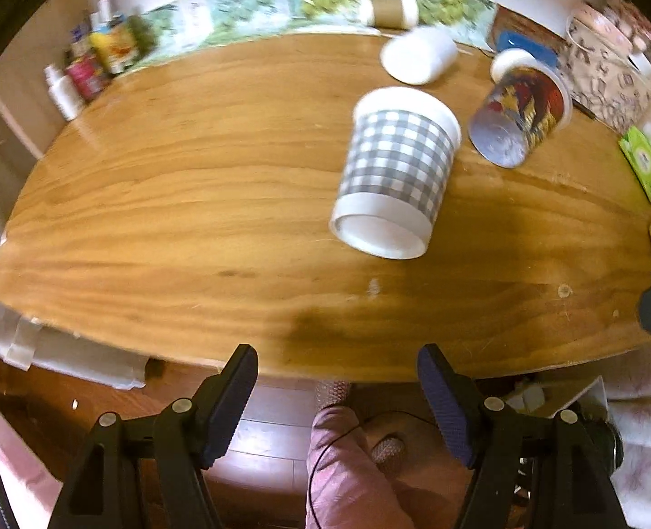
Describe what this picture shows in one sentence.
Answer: Two black gripper arms reach toward a rounded wooden table holding several cups and some clutter around its edges, with a person's pink-clad leg visible below.
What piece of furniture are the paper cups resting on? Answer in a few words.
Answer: a wooden table
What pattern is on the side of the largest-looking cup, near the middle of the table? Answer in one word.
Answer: Checked
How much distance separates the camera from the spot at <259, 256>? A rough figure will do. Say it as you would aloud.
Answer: seventeen centimetres
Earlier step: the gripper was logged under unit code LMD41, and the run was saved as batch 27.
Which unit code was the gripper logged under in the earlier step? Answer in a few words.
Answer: unit code LMD41
